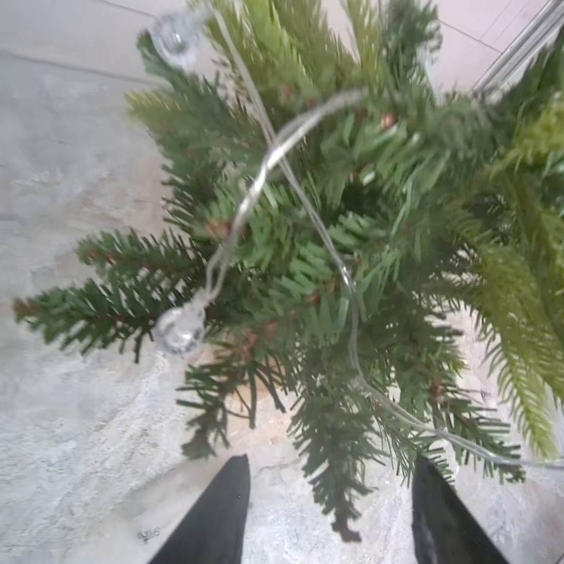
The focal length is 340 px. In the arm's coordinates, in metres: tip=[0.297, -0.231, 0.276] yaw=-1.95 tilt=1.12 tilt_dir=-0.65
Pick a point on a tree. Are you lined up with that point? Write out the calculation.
Tree: pixel (551, 278)
Spot straight below the gripper: (181, 498)
Gap right in the image: about 0.064 m
Gap up in the image: about 0.052 m
Image right, in the arm's axes = (cos(yaw), sin(yaw)) = (cos(-1.95), sin(-1.95)) = (-0.370, -0.929)
Image up, in the arm's axes = (-sin(yaw), cos(yaw)) = (0.929, -0.370)
Move = gap right * image right + gap up * image up = 0.064 * (-0.370, -0.929) + 0.052 * (0.929, -0.370) = (0.025, -0.079) m
New position = tip + move = (0.297, -0.231) + (0.025, -0.079) = (0.322, -0.310) m
Distance to move = sqrt(0.025^2 + (-0.079)^2) = 0.083 m
Lined up (within 0.02 m)? 0.083 >= 0.02, so no
